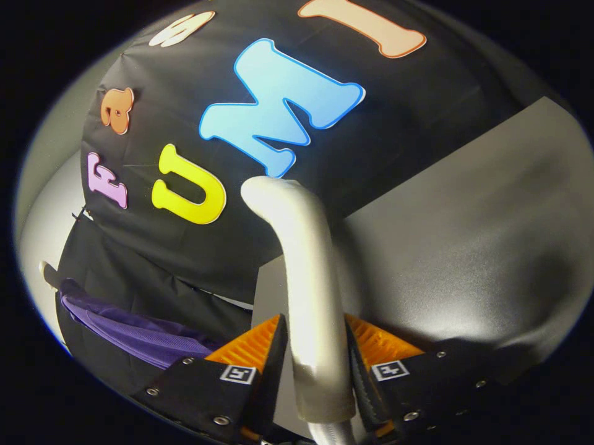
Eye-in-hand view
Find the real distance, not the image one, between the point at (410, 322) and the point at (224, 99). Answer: approx. 56.1 cm
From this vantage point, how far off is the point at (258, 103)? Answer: approx. 38.6 cm
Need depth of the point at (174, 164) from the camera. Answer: approx. 53.4 cm
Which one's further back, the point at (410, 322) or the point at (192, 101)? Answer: the point at (192, 101)
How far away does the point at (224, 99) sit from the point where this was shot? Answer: approx. 37.9 cm
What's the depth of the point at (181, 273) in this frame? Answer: approx. 89.1 cm
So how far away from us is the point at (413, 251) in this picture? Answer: approx. 13.2 cm
